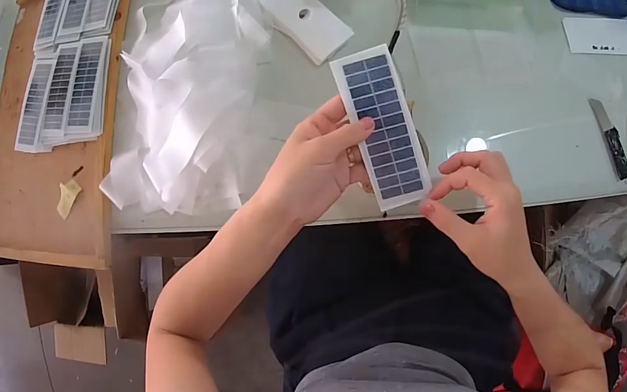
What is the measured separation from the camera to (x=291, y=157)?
0.316m

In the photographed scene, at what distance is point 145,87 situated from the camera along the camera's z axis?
44.7 centimetres

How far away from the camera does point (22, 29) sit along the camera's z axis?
562mm

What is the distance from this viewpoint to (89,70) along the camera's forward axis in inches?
18.98

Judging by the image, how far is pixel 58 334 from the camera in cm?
107.7

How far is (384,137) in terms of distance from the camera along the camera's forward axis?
34.4 centimetres

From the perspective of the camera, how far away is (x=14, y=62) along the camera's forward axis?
0.552m

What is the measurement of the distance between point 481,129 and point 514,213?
0.535 ft

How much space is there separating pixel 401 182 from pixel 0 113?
2.244ft

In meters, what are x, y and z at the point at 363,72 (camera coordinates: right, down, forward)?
(0.043, -0.106, 0.329)

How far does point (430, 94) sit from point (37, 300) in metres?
1.246

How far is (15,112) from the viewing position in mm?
534

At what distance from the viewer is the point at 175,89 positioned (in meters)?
0.435

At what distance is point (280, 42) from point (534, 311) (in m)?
0.431

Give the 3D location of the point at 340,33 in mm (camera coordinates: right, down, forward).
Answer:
(32, -196, 453)

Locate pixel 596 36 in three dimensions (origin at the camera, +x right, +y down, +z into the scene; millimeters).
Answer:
(405, -223, 429)

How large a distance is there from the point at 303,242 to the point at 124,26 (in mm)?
446
